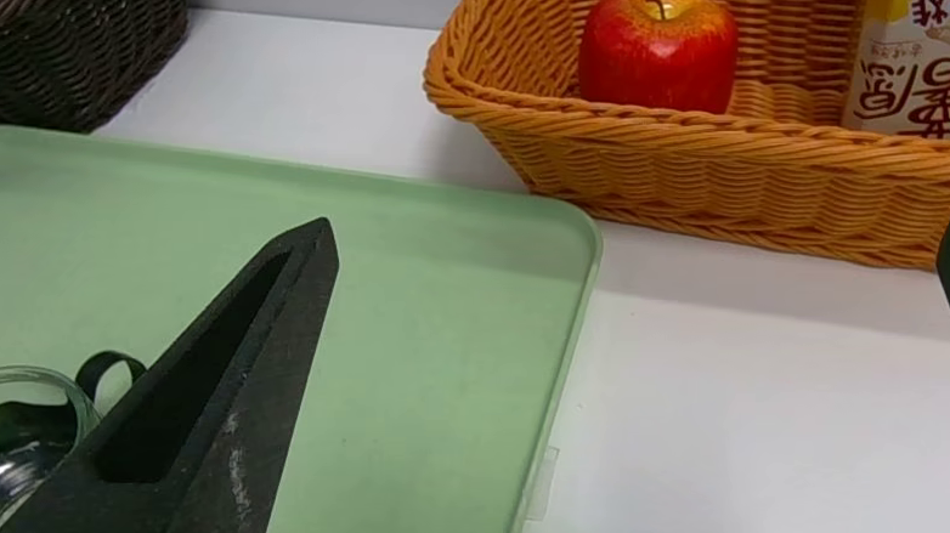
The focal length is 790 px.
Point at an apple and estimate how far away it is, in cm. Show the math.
Location: (660, 33)
Edges: (582, 38), (736, 52)
Span in the image = √((736 - 582)² + (52 - 38)²) = 155 px
Real span ≈ 7.4 cm
Distance = focal length · real span / span in the image = 790 · 7.4 / 155 = 37.7 cm
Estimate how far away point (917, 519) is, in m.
0.29
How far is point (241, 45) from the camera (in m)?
0.54
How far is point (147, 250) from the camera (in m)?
0.40
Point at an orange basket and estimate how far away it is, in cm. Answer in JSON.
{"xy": [757, 176], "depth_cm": 33.6}
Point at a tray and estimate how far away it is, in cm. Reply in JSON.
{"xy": [50, 243], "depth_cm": 40.3}
